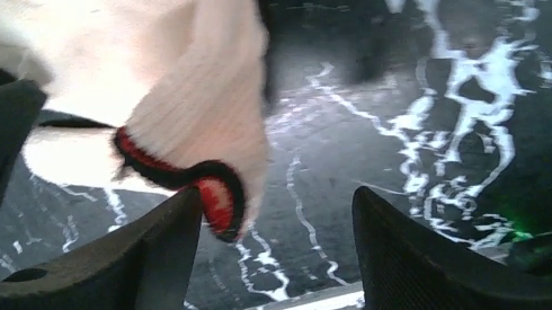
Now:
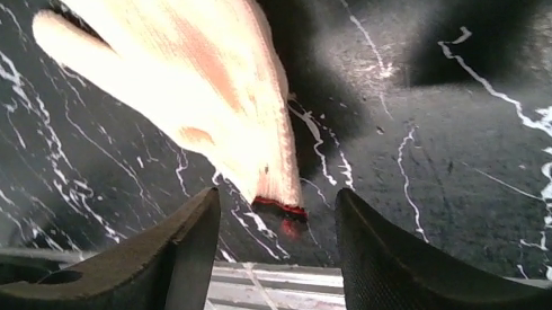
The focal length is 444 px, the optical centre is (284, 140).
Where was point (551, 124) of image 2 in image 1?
[401, 130]
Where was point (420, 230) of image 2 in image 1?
[317, 247]
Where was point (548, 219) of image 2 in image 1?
[412, 210]
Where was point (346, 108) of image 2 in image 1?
hidden
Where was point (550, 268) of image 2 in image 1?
hidden
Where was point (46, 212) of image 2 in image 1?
out of view
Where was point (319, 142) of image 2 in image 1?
hidden
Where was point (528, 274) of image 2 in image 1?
hidden
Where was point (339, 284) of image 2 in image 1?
out of view
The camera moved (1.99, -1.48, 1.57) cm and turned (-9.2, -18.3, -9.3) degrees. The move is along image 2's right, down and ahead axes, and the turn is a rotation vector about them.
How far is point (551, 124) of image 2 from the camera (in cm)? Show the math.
Match in image 1: (401, 130)
Lens distortion: small
Without the rotation = (401, 130) rotated by (9.2, 18.3, 9.3) degrees = (582, 86)
Disparity in y = 86 − 124 = -38 px
Pixels from centre = 86 − 140 = -54 px
Depth = (focal length × move down − pixels from centre × move ahead) / disparity = (444 × (-1.48) − (-54) × 1.57) / (-38) = (-657.12 − (-84.78)) / (-38) = -572.34 / (-38) = 15.1 cm
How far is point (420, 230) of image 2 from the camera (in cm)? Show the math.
Match in image 1: (317, 247)
Lens distortion: small
Without the rotation = (317, 247) rotated by (9.2, 18.3, 9.3) degrees = (452, 194)
Disparity in y = 194 − 230 = -36 px
Pixels from centre = 194 − 140 = 54 px
Depth = (focal length × move down − pixels from centre × move ahead) / disparity = (444 × (-1.48) − 54 × 1.57) / (-36) = (-657.12 − 84.78) / (-36) = -741.9 / (-36) = 20.6 cm
